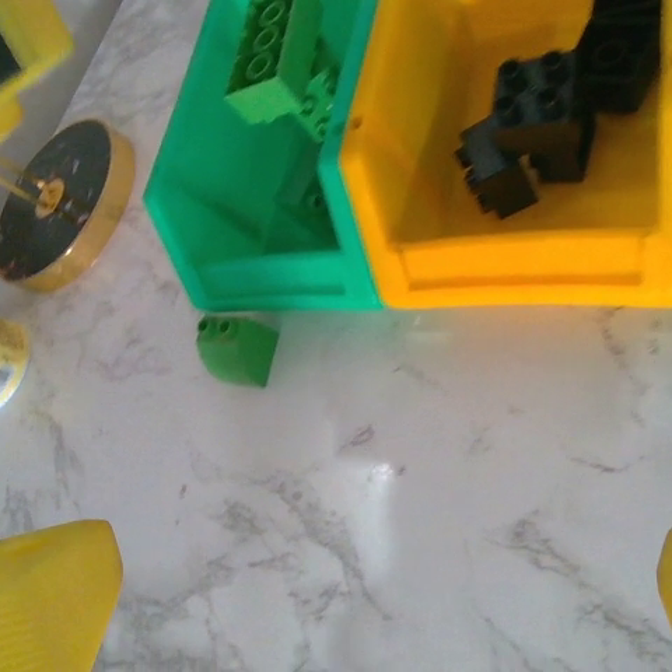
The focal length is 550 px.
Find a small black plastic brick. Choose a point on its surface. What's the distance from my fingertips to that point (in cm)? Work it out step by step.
Where the fingertips would meet: at (389, 553), depth ≈ 9.3 cm
Small black plastic brick: at (496, 178), depth ≈ 23.2 cm
Ahead = object depth - fingertip depth = 23.2 - 9.3 = 13.9 cm
Right of the fingertips ≈ 4.6 cm
Down from the fingertips ≈ -10.4 cm
Total distance = √(ahead² + right² + down²) = √(13.9² + 4.6² + (-10.4)²) = 18.0 cm
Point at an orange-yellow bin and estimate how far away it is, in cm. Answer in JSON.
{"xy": [608, 238], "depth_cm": 18.3}
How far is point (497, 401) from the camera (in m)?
0.235
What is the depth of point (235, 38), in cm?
31.2
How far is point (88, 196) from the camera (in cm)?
42.2
